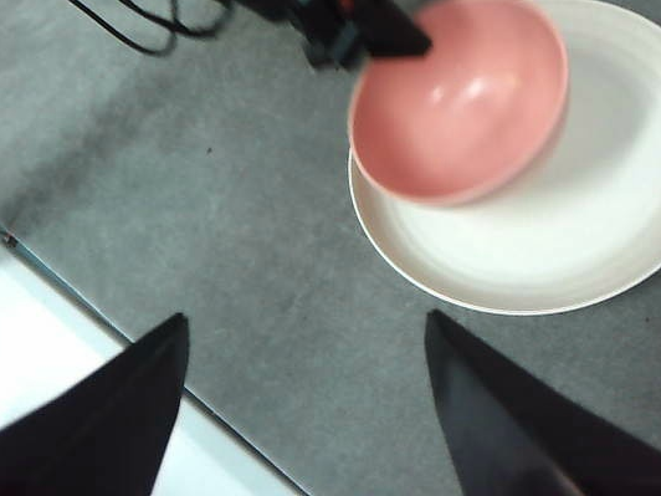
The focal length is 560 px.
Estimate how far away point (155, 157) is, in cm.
48.1
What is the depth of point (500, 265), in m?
0.326
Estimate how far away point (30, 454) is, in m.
0.072
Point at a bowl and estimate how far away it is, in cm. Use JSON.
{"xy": [457, 100], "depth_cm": 33.9}
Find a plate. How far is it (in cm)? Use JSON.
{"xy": [593, 224], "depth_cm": 31.3}
